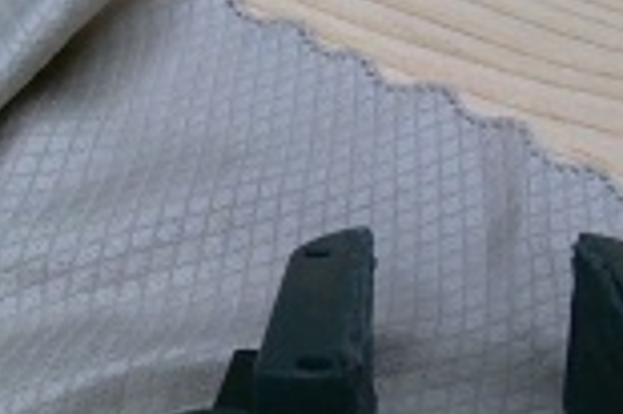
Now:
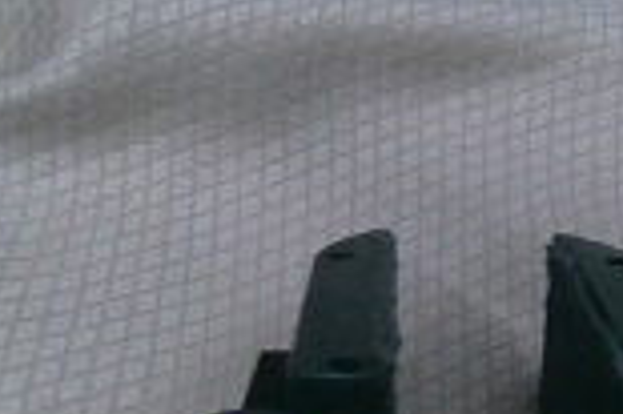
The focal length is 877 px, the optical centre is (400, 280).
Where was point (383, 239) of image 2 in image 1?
on the gripper
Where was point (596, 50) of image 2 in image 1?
[431, 289]
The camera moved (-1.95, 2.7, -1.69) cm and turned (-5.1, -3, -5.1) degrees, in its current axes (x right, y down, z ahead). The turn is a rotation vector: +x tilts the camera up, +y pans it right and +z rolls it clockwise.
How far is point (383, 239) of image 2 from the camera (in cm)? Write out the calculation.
Match in image 1: it moves with the camera, so can't triangulate
Estimated depth ≈ 9.4 cm
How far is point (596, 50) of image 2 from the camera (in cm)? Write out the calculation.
Match in image 1: (431, 289)
Lens distortion: small
Without the rotation = (431, 289) rotated by (5.1, 3, 5.1) degrees = (480, 216)
Shift in y = 216 - 50 = 166 px
Pixels from centre = 216 - 280 = -64 px
Depth = (focal length · move down - pixels from centre · move ahead) / shift = (877 · 2.7 - (-64) · (-1.69)) / 166 = (2367.9 - 108.16) / 166 = 2259.74 / 166 = 13.6 cm
